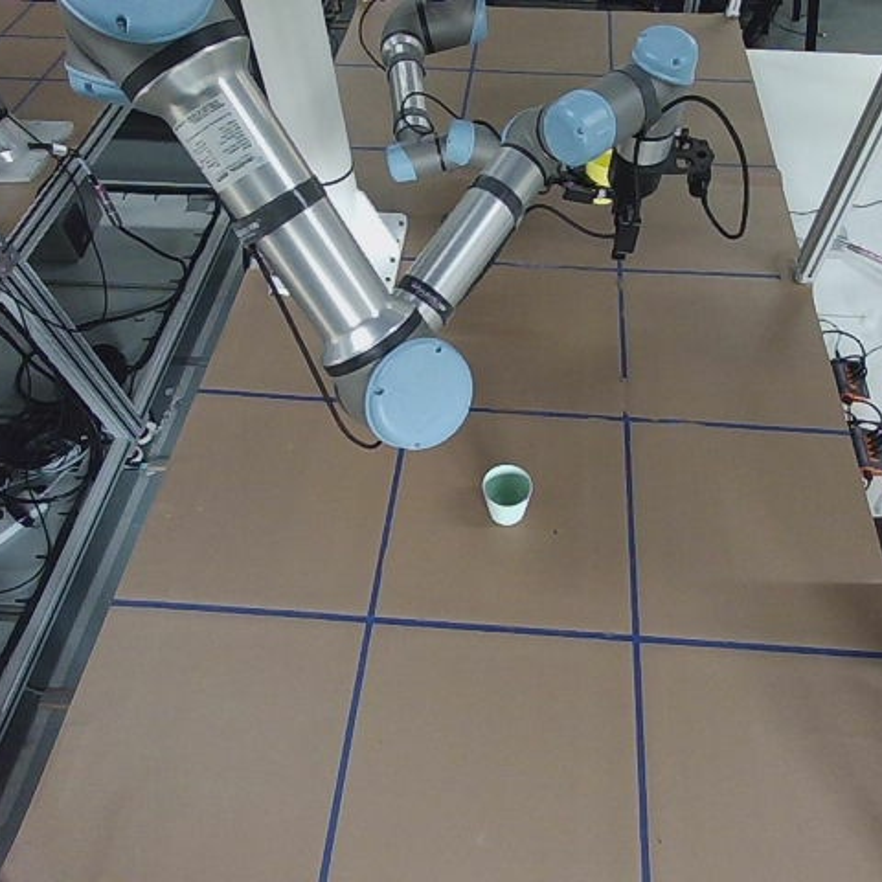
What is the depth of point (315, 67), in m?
1.106
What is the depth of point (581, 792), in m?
0.892
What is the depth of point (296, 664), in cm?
98.5
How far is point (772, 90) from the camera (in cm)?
207.8
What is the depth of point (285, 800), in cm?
88.8
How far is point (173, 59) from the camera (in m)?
0.540
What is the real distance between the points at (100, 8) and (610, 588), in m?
0.915
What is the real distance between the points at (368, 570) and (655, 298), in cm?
80.7
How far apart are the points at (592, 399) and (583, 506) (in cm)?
22.7
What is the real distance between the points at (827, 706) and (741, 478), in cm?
37.5
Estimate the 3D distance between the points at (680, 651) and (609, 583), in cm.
14.2
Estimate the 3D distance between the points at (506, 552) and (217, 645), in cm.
45.2
